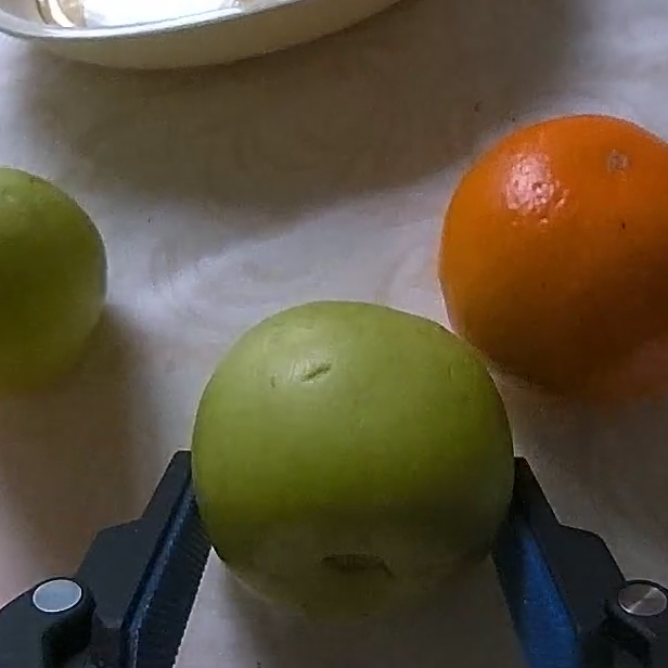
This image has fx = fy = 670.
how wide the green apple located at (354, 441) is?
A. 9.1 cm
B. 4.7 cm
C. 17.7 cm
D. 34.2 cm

B. 4.7 cm

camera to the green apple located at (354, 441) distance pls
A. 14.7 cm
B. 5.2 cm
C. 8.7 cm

C. 8.7 cm

